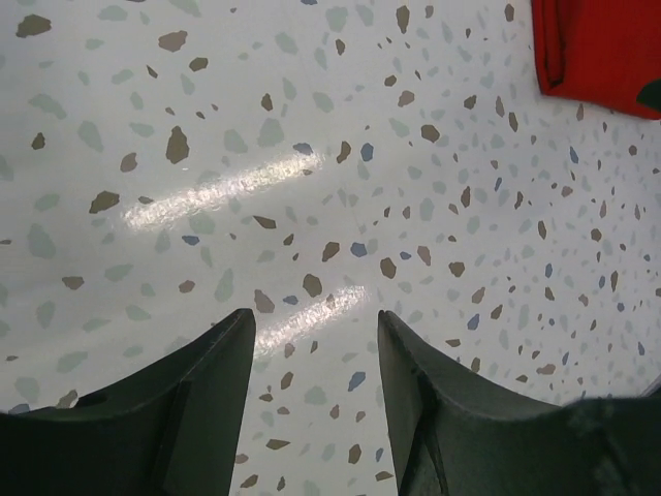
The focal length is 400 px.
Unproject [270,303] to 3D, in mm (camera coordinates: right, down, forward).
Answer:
(-49, 38, 297)

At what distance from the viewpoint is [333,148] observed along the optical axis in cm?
32.1

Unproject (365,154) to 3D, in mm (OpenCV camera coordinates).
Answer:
(23, -80, 334)

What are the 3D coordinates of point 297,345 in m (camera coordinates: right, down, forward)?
(-0.030, 0.072, 0.307)

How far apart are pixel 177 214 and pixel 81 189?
0.187ft

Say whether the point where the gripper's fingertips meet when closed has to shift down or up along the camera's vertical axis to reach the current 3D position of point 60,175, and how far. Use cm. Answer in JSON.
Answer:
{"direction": "up", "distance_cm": 7.0}

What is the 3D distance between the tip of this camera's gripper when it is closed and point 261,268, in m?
0.154

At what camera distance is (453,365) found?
9.4cm

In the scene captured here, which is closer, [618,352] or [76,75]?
[76,75]

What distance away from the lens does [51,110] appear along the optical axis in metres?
0.237

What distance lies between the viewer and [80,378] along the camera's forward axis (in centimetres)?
24.4

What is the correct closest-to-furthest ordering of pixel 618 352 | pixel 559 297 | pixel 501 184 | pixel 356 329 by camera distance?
pixel 356 329 < pixel 501 184 < pixel 559 297 < pixel 618 352

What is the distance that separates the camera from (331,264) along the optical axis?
32.0cm

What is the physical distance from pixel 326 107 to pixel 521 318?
0.289 m

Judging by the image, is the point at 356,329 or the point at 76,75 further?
the point at 356,329

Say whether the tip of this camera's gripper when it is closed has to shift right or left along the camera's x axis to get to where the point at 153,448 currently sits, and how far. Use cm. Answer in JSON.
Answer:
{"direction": "left", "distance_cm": 2.2}

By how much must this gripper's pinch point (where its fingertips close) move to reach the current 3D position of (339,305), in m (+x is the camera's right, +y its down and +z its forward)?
(0.010, 0.019, 0.175)

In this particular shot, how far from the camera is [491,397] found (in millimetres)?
73

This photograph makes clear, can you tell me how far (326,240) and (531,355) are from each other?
0.880 feet

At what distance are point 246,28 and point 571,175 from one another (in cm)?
38.2

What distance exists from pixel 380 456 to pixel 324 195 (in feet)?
0.734

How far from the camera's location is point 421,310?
36.0cm

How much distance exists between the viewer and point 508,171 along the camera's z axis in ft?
1.348

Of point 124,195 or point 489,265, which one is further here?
point 489,265

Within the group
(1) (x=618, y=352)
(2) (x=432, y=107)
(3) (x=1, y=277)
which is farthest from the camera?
(1) (x=618, y=352)

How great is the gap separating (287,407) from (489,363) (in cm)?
21.0

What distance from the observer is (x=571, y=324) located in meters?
0.456
